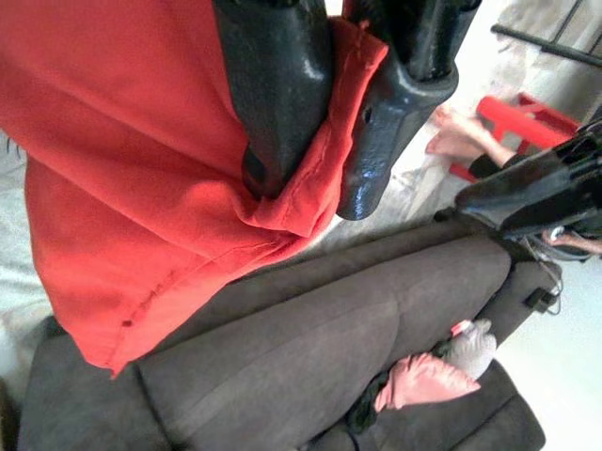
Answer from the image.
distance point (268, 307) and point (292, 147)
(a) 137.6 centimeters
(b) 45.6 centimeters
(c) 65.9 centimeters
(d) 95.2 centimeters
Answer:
d
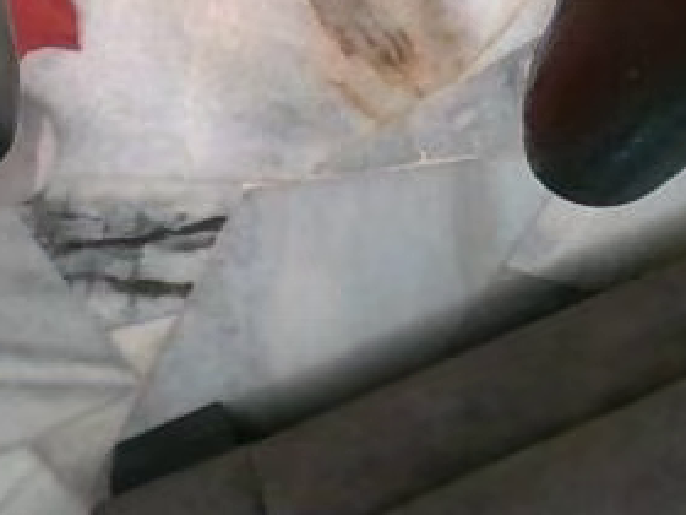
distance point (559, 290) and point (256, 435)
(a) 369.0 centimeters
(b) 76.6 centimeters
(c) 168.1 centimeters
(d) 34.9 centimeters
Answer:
d
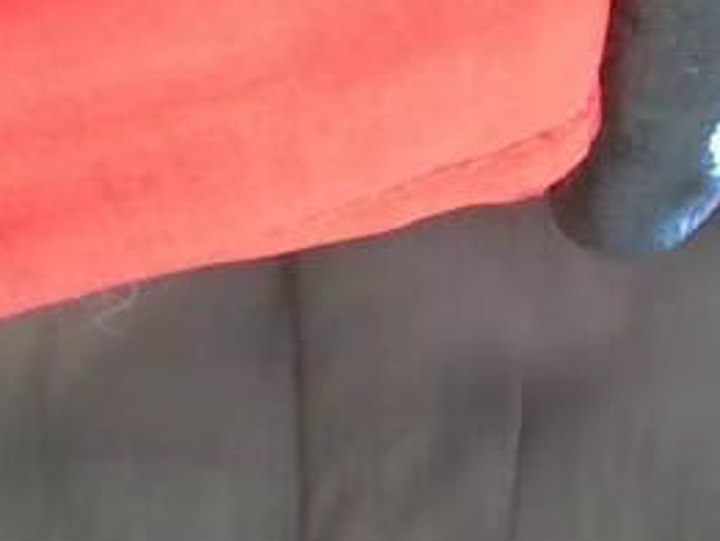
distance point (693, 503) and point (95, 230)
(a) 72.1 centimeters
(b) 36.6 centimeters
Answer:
a
